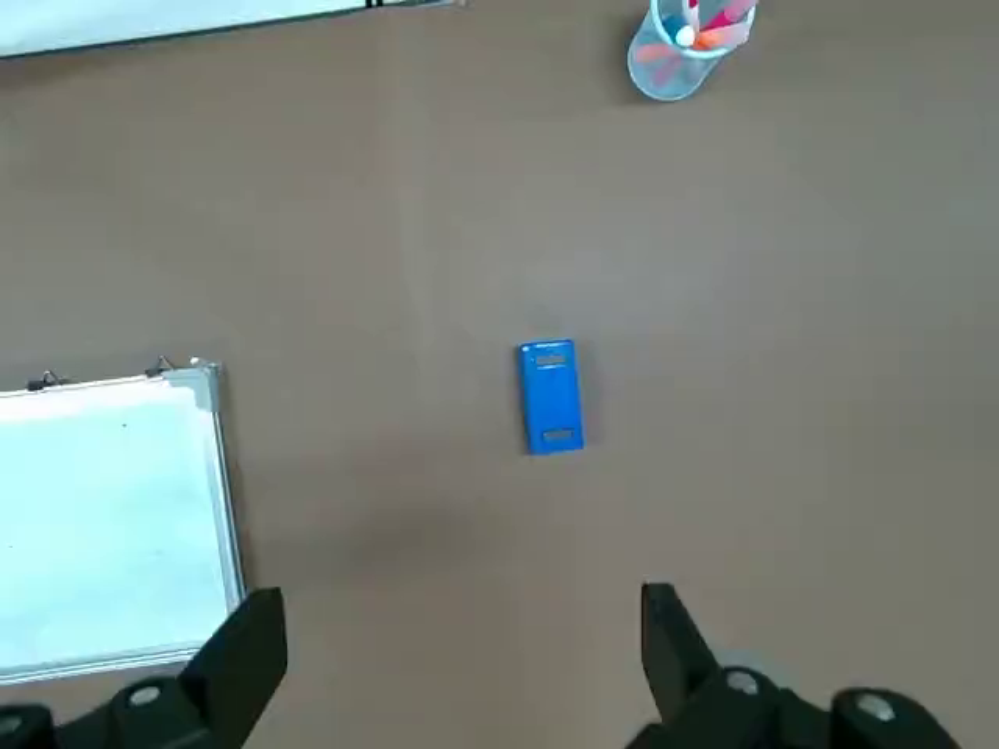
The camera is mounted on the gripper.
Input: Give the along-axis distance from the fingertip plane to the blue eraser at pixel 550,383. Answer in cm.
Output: 43.4
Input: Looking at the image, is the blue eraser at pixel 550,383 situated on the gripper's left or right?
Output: right
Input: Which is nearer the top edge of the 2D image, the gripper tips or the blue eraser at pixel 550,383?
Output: the blue eraser at pixel 550,383
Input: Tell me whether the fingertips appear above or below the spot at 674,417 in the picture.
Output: below
